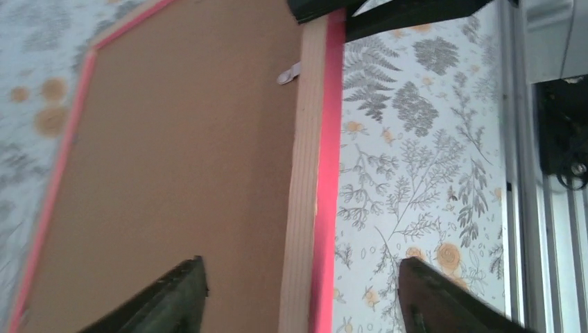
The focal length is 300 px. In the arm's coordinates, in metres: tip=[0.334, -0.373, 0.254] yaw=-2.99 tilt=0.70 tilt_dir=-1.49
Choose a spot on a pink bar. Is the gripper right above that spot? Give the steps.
Pink bar: pixel (327, 187)
Where the gripper would land: (296, 267)
Error right in the image ≈ 0.013 m
Error up in the image ≈ 0.034 m
Image right, in the arm's axes = (cos(yaw), sin(yaw)) = (cos(-2.99), sin(-2.99)) = (-0.989, -0.151)
Image up, in the arm's axes = (-sin(yaw), cos(yaw)) = (0.151, -0.989)
Move = error right * image right + error up * image up = 0.013 * (-0.989, -0.151) + 0.034 * (0.151, -0.989) = (-0.008, -0.036) m
Target = tip + move = (0.334, -0.373) + (-0.008, -0.036) = (0.326, -0.409) m
Length of the move = sqrt((-0.008)^2 + (-0.036)^2) = 0.037 m
Lined up (within 0.02 m)? 0.037 >= 0.02, so no
